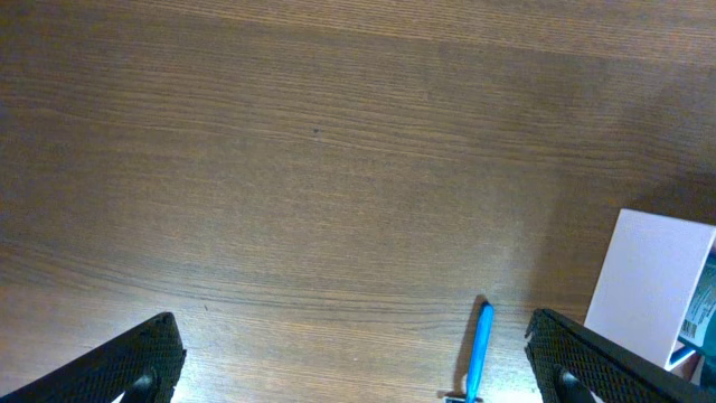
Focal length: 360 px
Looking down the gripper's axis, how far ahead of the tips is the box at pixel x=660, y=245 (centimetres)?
~16.5 centimetres
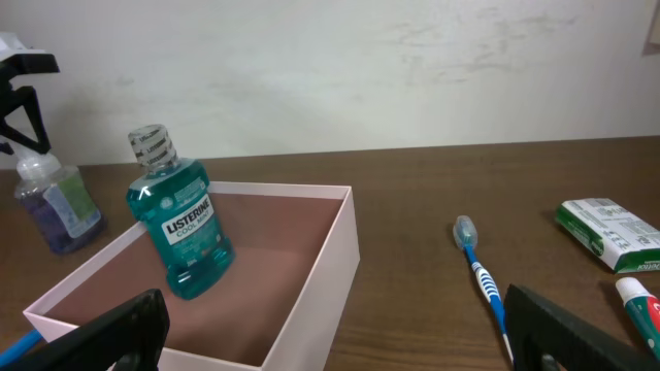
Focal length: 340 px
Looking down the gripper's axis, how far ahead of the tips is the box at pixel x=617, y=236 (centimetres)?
~18.8 centimetres
